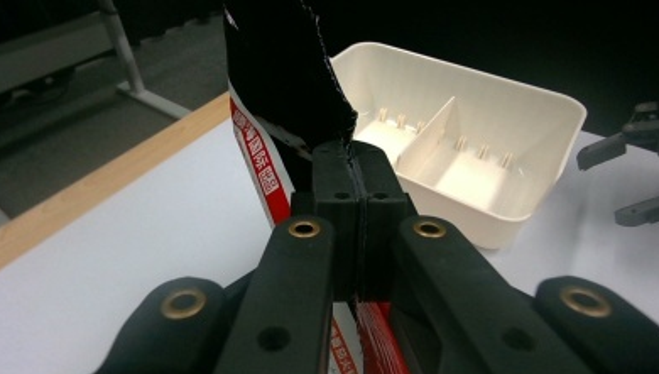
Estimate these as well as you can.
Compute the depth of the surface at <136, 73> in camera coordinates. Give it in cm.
170.0 cm
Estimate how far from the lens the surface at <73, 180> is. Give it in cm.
135.1 cm
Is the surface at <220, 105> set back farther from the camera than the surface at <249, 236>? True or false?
true
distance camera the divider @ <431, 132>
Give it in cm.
38.2 cm
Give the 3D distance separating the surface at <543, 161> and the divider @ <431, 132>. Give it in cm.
10.7 cm
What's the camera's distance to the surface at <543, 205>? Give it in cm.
37.4 cm
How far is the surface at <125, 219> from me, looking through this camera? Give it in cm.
34.4 cm
